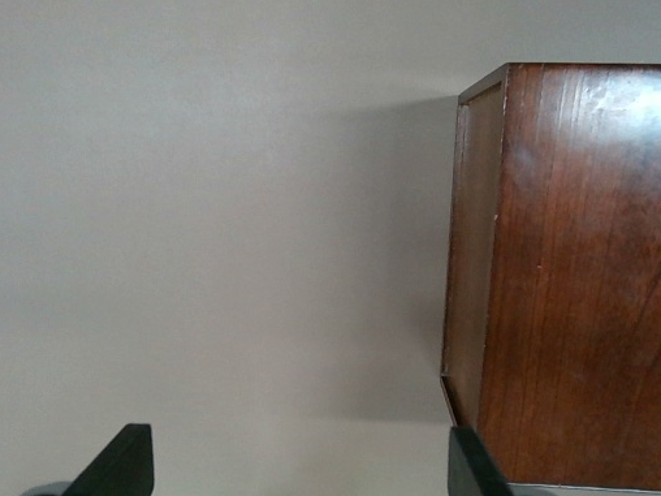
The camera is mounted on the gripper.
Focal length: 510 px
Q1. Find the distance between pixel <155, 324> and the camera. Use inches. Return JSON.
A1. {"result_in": 25.7}

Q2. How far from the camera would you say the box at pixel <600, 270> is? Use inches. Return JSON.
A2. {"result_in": 15.2}

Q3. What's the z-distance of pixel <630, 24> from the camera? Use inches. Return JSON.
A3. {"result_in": 21.6}

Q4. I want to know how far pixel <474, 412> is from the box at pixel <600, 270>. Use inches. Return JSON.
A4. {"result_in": 6.2}

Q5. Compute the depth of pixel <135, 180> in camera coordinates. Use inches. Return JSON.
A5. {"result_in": 24.5}

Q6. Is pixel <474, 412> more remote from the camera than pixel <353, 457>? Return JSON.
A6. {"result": false}

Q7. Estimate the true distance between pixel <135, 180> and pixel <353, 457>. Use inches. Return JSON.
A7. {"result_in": 17.9}

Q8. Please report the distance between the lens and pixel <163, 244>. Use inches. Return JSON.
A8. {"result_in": 25.0}

